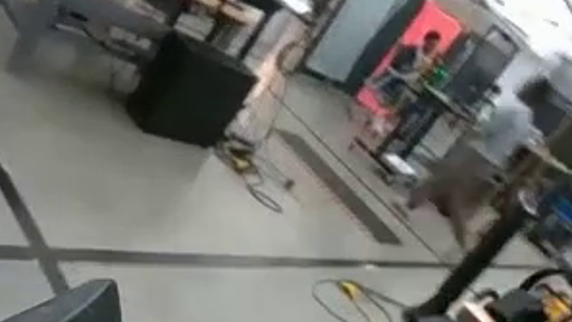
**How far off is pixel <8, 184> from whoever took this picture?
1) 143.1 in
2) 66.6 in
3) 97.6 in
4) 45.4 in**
3

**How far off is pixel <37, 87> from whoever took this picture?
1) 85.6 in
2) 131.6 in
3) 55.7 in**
2

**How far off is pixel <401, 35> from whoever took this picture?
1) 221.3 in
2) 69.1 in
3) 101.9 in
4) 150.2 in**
1

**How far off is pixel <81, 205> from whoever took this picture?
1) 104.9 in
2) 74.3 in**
1

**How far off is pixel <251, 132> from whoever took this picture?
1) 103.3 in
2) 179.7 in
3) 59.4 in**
2

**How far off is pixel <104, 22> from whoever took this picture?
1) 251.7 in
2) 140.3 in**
2

